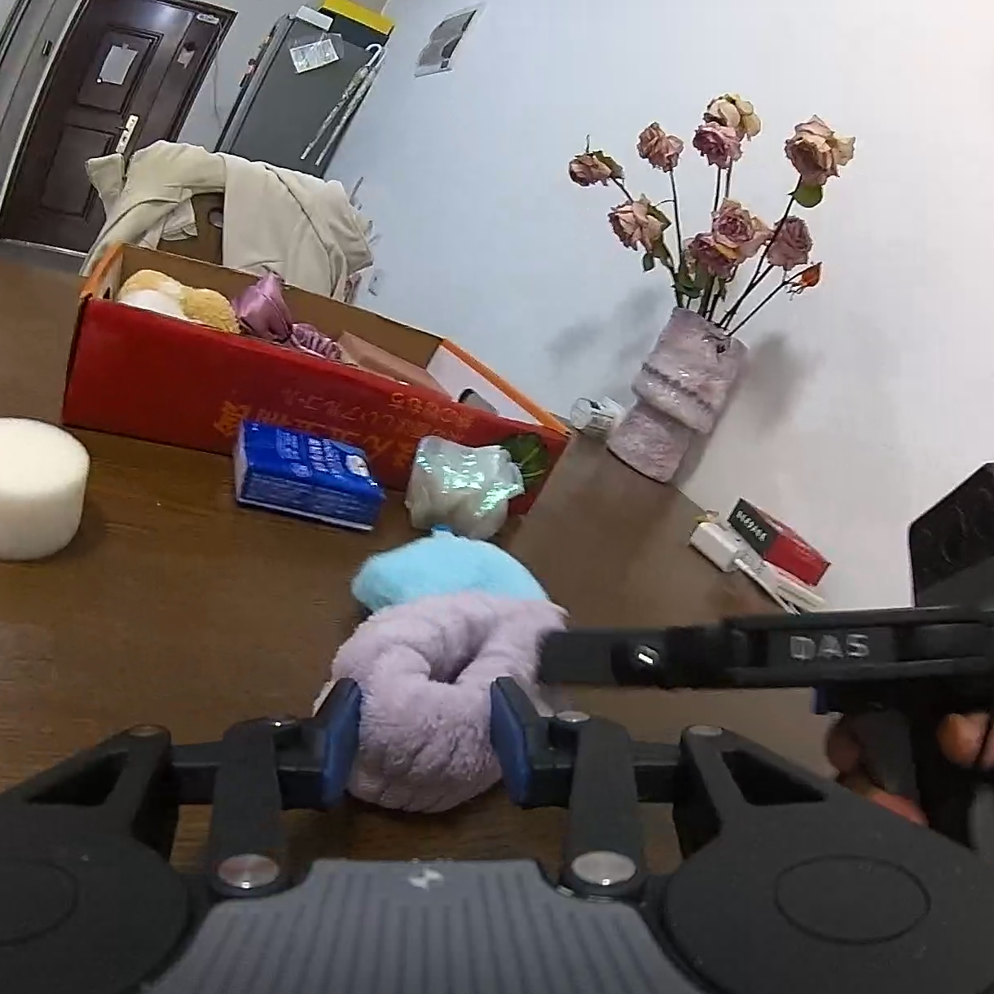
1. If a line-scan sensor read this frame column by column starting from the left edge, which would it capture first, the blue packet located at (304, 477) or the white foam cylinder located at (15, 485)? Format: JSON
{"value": "the white foam cylinder"}
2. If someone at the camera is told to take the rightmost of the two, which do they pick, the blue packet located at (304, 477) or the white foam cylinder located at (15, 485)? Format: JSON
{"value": "the blue packet"}
